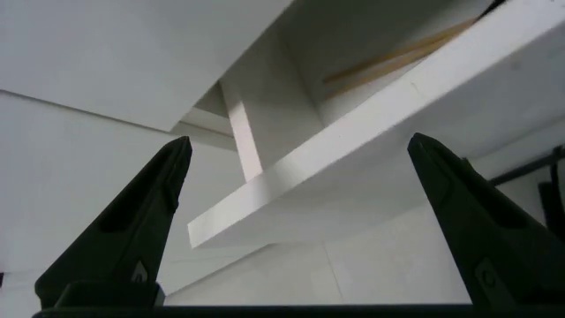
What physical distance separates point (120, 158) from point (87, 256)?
0.599ft

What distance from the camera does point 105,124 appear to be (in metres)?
0.199

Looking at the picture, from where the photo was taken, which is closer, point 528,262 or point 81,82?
point 528,262

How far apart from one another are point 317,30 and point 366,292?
552mm

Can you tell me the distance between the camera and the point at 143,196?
0.307 ft

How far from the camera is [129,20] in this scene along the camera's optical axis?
0.146m

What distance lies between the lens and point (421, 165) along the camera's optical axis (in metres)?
0.117

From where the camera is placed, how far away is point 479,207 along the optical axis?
0.280 feet

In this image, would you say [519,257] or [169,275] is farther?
[169,275]

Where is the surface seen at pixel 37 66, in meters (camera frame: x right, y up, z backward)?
(-0.131, 0.052, -0.154)

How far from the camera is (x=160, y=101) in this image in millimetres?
193

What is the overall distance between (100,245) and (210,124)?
173 millimetres

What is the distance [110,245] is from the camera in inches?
2.94

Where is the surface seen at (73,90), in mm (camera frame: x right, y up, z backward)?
(-124, 43, -171)

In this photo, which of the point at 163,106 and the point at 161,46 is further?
the point at 163,106

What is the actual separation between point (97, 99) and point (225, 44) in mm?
89

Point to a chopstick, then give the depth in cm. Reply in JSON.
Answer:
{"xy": [395, 66], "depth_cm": 33.3}

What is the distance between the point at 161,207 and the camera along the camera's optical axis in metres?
0.099
